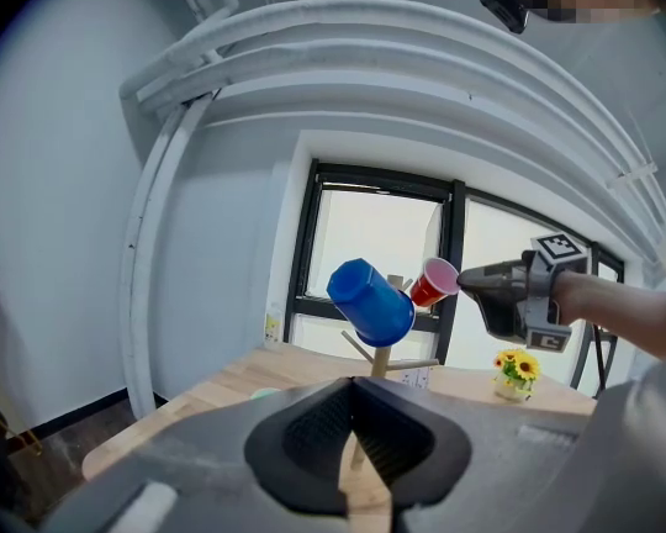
(1) How far off is the blue cup at 370,302 from whoever took this picture, in millimetres?
Solution: 146 mm
(2) What's the z-distance of the red cup at 435,281 from the camera, in millimetres?
Solution: 267 mm
(3) How far from the blue cup at 370,302 is the red cup at 435,281, in millimetres?
Solution: 178 mm
(4) How far back from the lens is point 373,235, in millimetres?
Solution: 1101 mm
